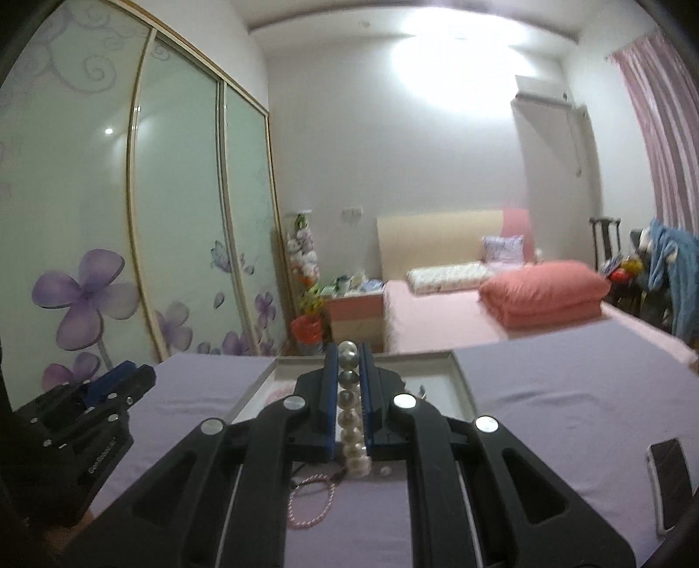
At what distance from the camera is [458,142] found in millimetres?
2040

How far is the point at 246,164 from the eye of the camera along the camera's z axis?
178.4 cm

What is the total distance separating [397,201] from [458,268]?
77.6cm

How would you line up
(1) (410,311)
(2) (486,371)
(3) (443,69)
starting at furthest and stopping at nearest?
(3) (443,69)
(1) (410,311)
(2) (486,371)

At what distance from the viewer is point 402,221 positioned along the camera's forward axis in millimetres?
2204

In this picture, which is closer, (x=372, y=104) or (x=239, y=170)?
(x=239, y=170)

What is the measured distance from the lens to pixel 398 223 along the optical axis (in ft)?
7.25

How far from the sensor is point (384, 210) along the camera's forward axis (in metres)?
2.25

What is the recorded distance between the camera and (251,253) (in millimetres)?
1818

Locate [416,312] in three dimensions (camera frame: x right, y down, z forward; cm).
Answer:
(40.7, 16.2, 155.9)

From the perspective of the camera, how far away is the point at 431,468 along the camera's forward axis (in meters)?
0.05

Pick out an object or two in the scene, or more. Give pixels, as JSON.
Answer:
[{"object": "pink cord bracelet", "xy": [310, 503]}, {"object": "white pearl bracelet", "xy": [348, 420]}, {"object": "phone", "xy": [669, 476]}]

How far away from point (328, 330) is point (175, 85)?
2.13 m

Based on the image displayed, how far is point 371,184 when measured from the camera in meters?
2.22

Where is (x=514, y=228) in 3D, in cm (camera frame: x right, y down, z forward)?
(149.8, -51.0, 205.0)

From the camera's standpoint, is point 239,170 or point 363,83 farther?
point 363,83

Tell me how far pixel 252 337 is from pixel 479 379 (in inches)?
62.41

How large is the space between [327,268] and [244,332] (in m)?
1.02
